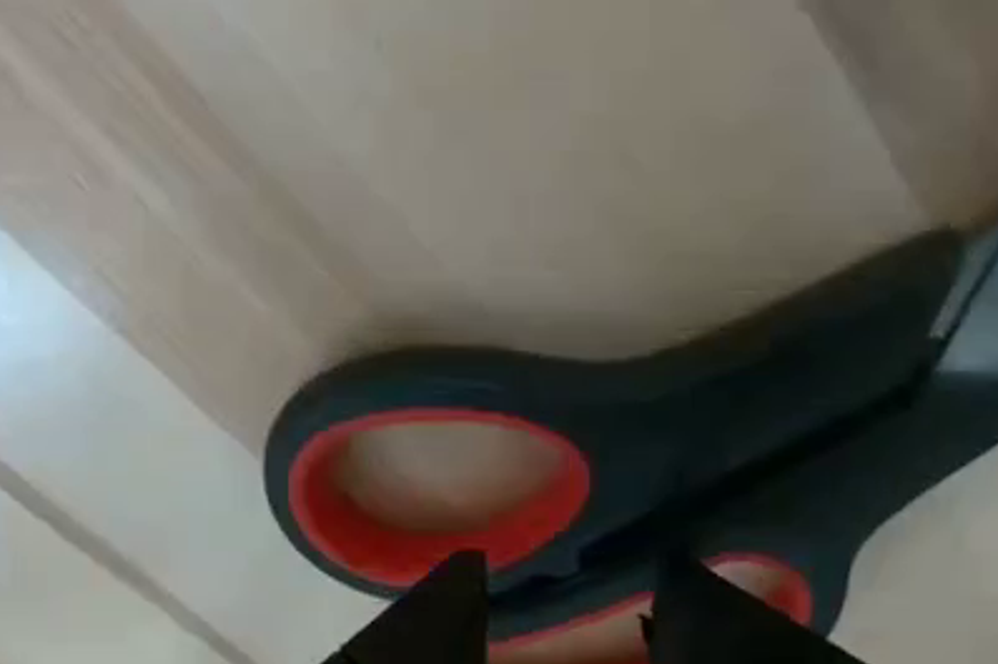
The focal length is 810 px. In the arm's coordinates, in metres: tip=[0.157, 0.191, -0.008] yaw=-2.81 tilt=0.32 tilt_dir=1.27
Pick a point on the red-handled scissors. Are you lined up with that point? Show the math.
Red-handled scissors: at (693, 532)
Spot straight below the gripper: (577, 582)
Offset right in the image ~ 0.014 m
Offset up in the image ~ 0.013 m
Image right, in the arm's axes = (cos(yaw), sin(yaw)) = (cos(-2.81), sin(-2.81)) = (-0.946, -0.326)
Image up, in the arm's axes = (-sin(yaw), cos(yaw)) = (0.326, -0.946)
Move = offset right * image right + offset up * image up = 0.014 * (-0.946, -0.326) + 0.013 * (0.326, -0.946) = (-0.009, -0.017) m
Target = tip + move = (0.157, 0.191) + (-0.009, -0.017) = (0.148, 0.174) m
Length of the move = sqrt((-0.009)**2 + (-0.017)**2) = 0.019 m
Lined up (within 0.02 m)? 0.019 < 0.02, so yes
